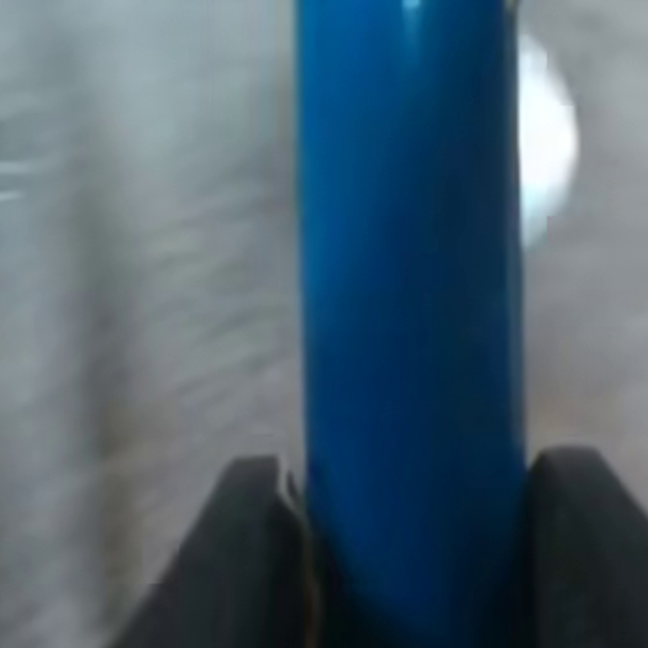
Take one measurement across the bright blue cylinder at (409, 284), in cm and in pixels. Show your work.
Real span ~ 1.3 cm
Edge pixels: (304, 286), (520, 282)
Span in the image = sqrt((520 - 304)**2 + (286 - 282)**2) = 216 px
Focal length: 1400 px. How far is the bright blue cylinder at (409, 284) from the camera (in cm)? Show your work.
Distance from the camera = focal length * real span / span in the image = 1400 * 1.3 / 216 = 8.4 cm
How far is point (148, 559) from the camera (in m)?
0.251
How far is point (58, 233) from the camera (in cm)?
25.1
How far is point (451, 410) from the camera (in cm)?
8.1
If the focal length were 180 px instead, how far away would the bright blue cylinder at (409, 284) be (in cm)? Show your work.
Distance from the camera = focal length * real span / span in the image = 180 * 1.3 / 216 = 1.1 cm
